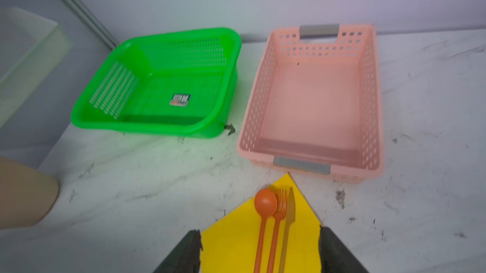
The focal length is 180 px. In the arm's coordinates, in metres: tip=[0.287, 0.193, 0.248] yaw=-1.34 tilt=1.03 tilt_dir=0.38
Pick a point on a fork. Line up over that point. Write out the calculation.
Fork: at (279, 214)
Spot straight below the gripper: (291, 246)
Gap right in the image: about -0.013 m
Gap up in the image: about 0.043 m
Image right, in the arm's axes = (cos(yaw), sin(yaw)) = (cos(-1.34), sin(-1.34)) = (0.229, -0.973)
Image up, in the arm's axes = (-sin(yaw), cos(yaw)) = (0.973, 0.229)
Move = gap right * image right + gap up * image up = -0.013 * (0.229, -0.973) + 0.043 * (0.973, 0.229) = (0.039, 0.022) m
Target = tip + move = (0.287, 0.193) + (0.039, 0.022) = (0.326, 0.215) m
Distance to move = sqrt(0.039^2 + 0.022^2) = 0.045 m
Lined up before the move (within 0.02 m)? 0.045 >= 0.02, so no
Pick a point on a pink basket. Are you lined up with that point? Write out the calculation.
Pink basket: at (312, 128)
Spot straight below the gripper: (291, 246)
Gap right in the image: about 0.064 m
Gap up in the image: about 0.193 m
Image right, in the arm's axes = (cos(yaw), sin(yaw)) = (cos(-1.34), sin(-1.34)) = (0.229, -0.973)
Image up, in the arm's axes = (-sin(yaw), cos(yaw)) = (0.973, 0.229)
Move = gap right * image right + gap up * image up = 0.064 * (0.229, -0.973) + 0.193 * (0.973, 0.229) = (0.202, -0.018) m
Target = tip + move = (0.287, 0.193) + (0.202, -0.018) = (0.489, 0.175) m
Distance to move = sqrt(0.202^2 + (-0.018)^2) = 0.203 m
Lined up (within 0.02 m)? 0.203 >= 0.02, so no
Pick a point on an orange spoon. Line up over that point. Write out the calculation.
Orange spoon: at (265, 200)
Spot straight below the gripper: (291, 246)
Gap right in the image: about -0.035 m
Gap up in the image: about 0.062 m
Image right, in the arm's axes = (cos(yaw), sin(yaw)) = (cos(-1.34), sin(-1.34)) = (0.229, -0.973)
Image up, in the arm's axes = (-sin(yaw), cos(yaw)) = (0.973, 0.229)
Move = gap right * image right + gap up * image up = -0.035 * (0.229, -0.973) + 0.062 * (0.973, 0.229) = (0.052, 0.048) m
Target = tip + move = (0.287, 0.193) + (0.052, 0.048) = (0.339, 0.241) m
Distance to move = sqrt(0.052^2 + 0.048^2) = 0.071 m
Lined up before the move (within 0.02 m)? 0.071 >= 0.02, so no
